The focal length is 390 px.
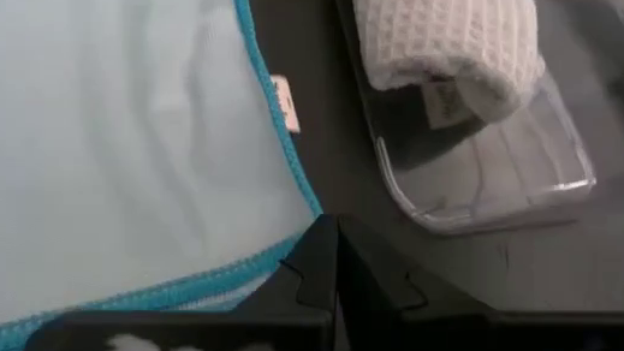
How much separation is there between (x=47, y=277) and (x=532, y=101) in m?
0.25

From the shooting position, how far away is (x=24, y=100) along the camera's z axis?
11.6 cm

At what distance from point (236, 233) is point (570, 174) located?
194 mm

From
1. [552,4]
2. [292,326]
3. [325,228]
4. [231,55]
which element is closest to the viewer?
[292,326]

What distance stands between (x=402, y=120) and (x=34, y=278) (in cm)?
15.0

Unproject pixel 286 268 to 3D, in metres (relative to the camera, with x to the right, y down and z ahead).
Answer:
(-0.005, 0.017, 0.072)

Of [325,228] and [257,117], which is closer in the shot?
[325,228]

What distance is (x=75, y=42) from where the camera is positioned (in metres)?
0.13

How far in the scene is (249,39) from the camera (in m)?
0.16

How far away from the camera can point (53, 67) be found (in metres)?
0.12

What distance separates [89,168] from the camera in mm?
116

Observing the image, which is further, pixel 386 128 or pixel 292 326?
pixel 386 128

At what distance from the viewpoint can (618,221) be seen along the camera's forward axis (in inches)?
8.89

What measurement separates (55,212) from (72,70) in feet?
0.16

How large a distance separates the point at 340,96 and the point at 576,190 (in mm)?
147

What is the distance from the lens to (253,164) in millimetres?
141

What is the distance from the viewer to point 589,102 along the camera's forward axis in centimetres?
26.8

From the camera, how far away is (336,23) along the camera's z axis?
0.19 meters

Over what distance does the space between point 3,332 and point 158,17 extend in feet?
0.38

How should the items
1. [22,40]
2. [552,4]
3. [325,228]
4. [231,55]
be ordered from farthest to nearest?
[552,4] → [231,55] → [22,40] → [325,228]

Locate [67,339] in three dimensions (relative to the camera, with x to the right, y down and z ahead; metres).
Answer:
(-0.022, 0.015, 0.035)

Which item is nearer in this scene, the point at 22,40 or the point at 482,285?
the point at 22,40

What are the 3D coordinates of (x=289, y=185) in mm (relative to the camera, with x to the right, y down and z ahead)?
(-9, 4, 144)
